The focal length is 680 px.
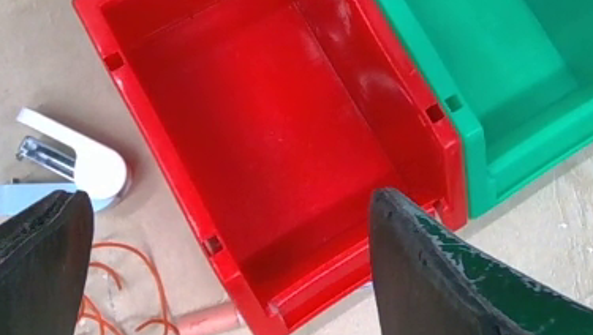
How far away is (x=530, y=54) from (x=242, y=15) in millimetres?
168

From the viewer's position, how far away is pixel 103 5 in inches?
11.35

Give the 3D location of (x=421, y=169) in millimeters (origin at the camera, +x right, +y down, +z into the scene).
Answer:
(61, 0, 341)

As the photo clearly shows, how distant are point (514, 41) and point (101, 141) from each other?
240 mm

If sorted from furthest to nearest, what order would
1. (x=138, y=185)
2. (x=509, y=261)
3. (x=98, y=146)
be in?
(x=509, y=261), (x=138, y=185), (x=98, y=146)

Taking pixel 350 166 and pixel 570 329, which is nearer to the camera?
pixel 570 329

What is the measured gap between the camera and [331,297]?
33.0 cm

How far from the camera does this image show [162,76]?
36.4cm

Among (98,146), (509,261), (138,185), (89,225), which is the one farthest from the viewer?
(509,261)

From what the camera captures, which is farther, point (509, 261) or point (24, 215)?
point (509, 261)

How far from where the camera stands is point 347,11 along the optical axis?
31.7cm

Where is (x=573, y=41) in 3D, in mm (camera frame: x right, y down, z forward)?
(153, -70, 379)

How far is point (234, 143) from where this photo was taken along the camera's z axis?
368 millimetres

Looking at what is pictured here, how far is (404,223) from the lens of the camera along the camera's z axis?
122 millimetres

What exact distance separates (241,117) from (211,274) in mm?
84

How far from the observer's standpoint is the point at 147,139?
0.295 metres

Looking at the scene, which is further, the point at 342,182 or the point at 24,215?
the point at 342,182

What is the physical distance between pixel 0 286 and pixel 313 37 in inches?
11.89

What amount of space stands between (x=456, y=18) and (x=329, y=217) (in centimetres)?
13.6

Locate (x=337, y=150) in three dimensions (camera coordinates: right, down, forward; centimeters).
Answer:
(2.2, -1.0, 37.6)

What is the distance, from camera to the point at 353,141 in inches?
14.89

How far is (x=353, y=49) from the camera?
0.337m

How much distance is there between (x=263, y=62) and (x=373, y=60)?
0.078m
